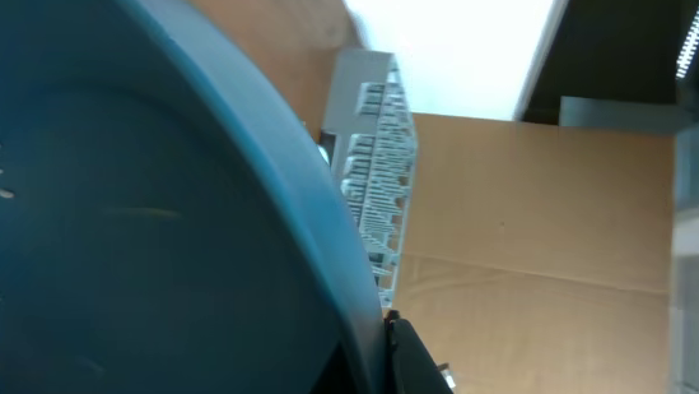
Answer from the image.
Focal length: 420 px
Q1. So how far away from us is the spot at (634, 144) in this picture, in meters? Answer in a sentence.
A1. The z-distance from the camera to the spot at (634, 144) is 1.072 meters.

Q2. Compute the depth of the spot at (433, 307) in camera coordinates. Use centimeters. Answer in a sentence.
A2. The spot at (433, 307) is at a depth of 112.7 centimeters.

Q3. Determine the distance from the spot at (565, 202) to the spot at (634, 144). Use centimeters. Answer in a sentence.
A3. The distance of the spot at (565, 202) from the spot at (634, 144) is about 24.5 centimeters.

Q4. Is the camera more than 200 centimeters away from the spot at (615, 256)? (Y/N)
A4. N

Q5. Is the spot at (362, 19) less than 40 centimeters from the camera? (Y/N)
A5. N

